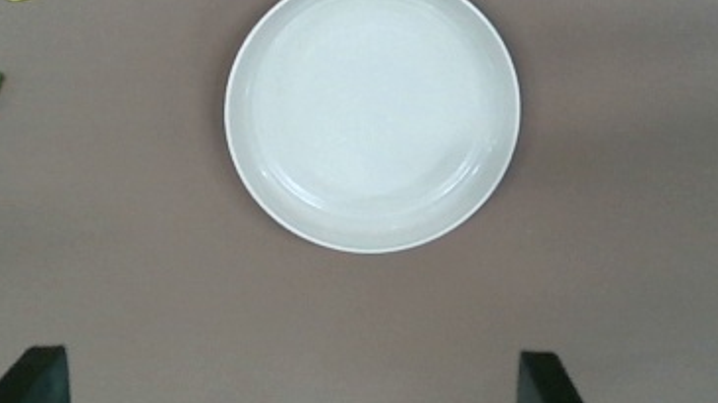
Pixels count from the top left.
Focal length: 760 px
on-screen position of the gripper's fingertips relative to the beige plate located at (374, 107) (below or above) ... below
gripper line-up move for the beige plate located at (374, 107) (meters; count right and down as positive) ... +0.03, -0.01
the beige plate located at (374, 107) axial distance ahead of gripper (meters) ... 0.37
